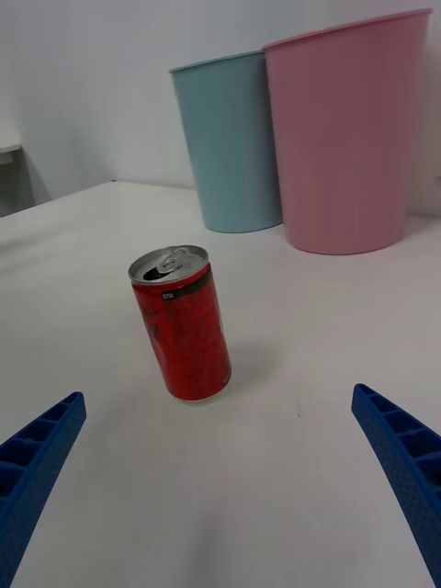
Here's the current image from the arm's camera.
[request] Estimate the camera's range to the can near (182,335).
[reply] around 23 cm
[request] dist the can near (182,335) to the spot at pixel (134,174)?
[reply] around 83 cm
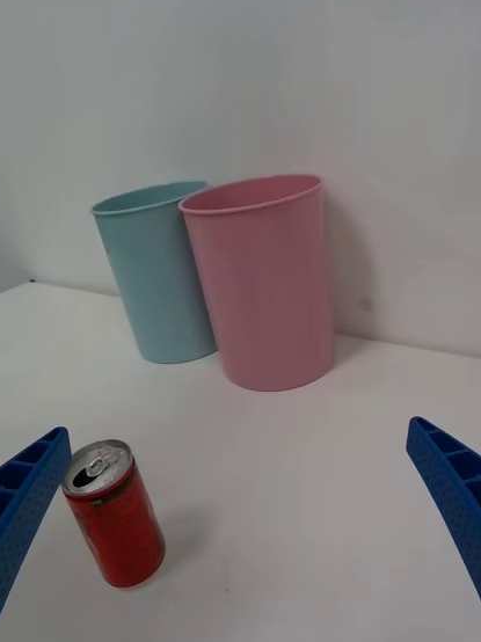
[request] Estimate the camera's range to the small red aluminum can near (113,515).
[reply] around 31 cm
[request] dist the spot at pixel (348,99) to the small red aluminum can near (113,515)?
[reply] around 46 cm
